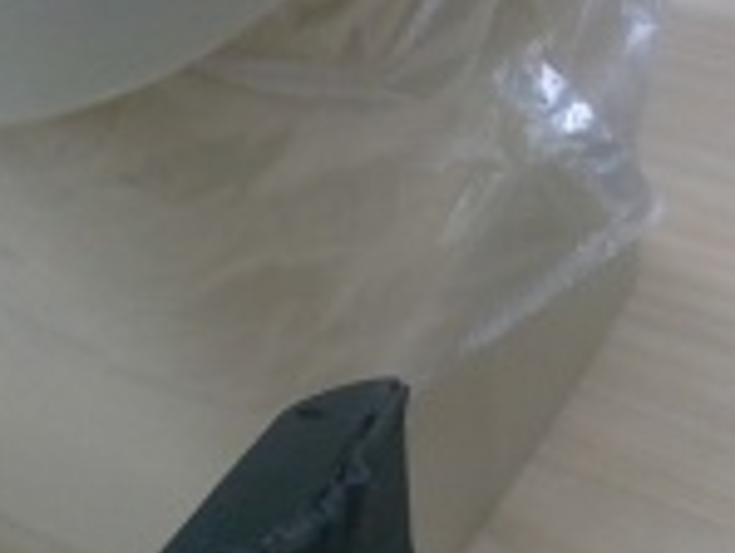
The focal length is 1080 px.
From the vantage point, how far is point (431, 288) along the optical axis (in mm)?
165

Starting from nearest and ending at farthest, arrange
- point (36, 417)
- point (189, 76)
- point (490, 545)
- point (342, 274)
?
point (189, 76), point (342, 274), point (36, 417), point (490, 545)

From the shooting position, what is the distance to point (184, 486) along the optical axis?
18.7 centimetres

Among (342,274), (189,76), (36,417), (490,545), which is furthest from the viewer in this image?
(490,545)

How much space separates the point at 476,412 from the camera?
20.9cm

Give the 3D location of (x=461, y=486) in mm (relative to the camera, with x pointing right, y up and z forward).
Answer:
(19, -42, 213)

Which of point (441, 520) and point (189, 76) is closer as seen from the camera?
point (189, 76)

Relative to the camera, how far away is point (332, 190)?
0.493ft

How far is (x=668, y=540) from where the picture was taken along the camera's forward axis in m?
0.214

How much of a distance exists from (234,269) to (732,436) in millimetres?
132

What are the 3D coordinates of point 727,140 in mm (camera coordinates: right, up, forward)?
(104, 40, 303)

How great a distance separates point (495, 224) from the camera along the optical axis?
6.57 inches

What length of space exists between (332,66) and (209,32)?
0.077 feet

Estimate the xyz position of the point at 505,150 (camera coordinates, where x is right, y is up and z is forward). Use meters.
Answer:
(0.021, 0.019, 0.166)

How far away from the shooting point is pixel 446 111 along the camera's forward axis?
0.159 meters

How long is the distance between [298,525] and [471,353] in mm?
98

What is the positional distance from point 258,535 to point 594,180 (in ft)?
0.356

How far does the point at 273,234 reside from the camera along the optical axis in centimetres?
14.8

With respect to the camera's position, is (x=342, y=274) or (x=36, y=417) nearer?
(x=342, y=274)

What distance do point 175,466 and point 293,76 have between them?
0.072 meters

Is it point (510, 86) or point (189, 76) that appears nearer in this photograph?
point (189, 76)

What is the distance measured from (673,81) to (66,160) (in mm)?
241

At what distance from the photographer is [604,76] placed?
0.575 ft
